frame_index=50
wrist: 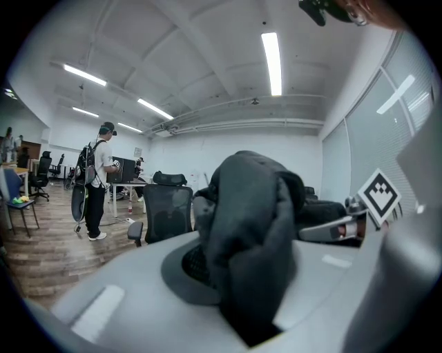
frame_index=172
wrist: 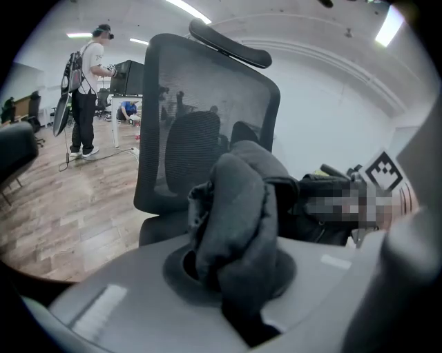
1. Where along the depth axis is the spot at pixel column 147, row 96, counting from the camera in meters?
0.17
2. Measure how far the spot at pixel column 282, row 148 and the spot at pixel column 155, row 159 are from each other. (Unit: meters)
2.57
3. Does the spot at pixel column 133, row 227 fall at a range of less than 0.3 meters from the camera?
No
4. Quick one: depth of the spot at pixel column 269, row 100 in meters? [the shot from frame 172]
0.36
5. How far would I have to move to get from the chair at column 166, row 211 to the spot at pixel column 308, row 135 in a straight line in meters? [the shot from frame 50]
3.66
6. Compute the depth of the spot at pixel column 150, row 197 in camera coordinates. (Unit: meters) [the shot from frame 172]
0.24
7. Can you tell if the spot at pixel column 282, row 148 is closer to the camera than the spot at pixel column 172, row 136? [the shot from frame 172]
No
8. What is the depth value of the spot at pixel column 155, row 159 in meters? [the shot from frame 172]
0.21
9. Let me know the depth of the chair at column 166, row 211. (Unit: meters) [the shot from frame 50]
0.95
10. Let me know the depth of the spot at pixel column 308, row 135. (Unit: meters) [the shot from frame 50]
2.37
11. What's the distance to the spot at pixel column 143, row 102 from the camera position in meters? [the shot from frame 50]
2.06
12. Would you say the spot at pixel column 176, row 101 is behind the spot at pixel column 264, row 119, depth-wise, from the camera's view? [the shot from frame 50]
Yes
